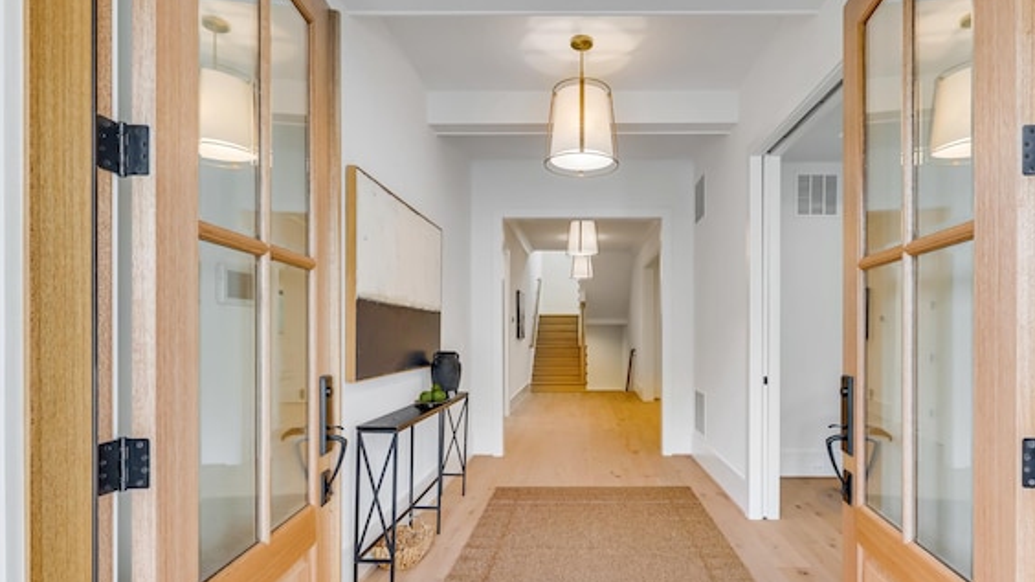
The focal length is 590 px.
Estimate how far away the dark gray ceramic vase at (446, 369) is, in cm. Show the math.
Edge pixels: (447, 350), (447, 393)
Real size ~ 26.4 cm
Size in the image = 393 - 350 = 43 px
Depth = focal length * real size / size in the image = 590 * 26.4 / 43 = 362.2 cm
